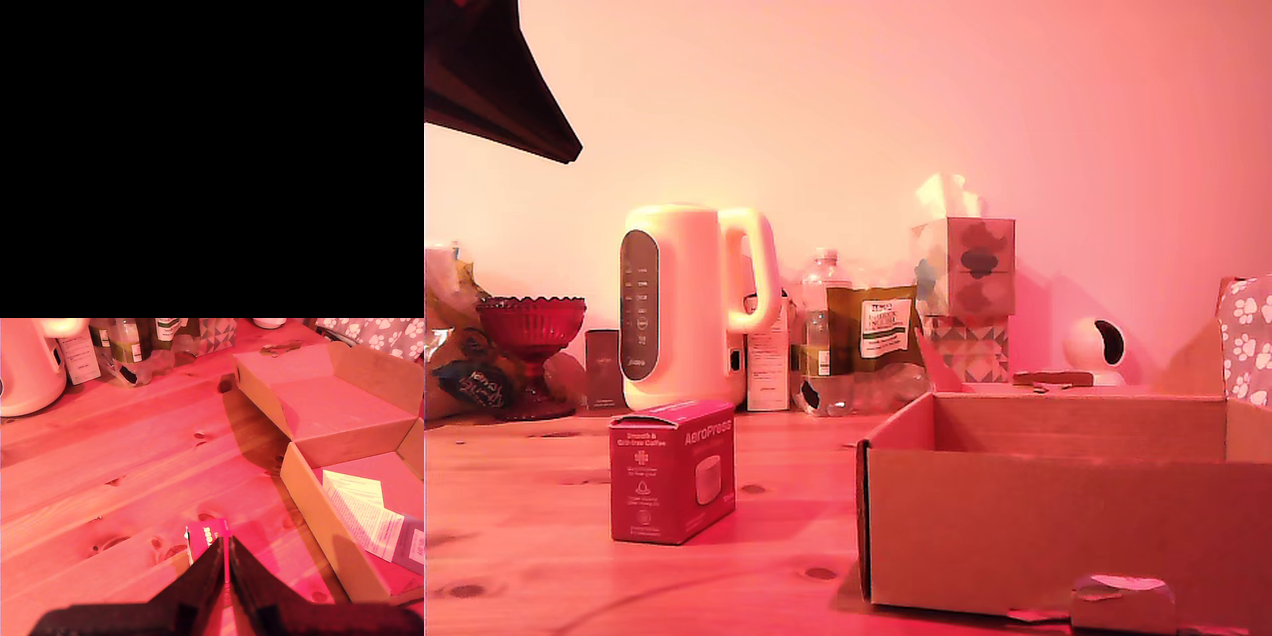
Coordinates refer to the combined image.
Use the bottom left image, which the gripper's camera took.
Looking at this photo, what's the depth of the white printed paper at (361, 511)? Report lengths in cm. 39.0 centimeters
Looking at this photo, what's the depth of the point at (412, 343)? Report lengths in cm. 58.0 centimeters
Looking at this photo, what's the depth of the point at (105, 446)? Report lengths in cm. 44.7 centimeters
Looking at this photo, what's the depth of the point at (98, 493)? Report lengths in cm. 39.4 centimeters
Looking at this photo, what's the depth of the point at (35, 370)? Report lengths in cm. 44.1 centimeters
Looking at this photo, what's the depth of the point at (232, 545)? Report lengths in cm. 11.8 centimeters
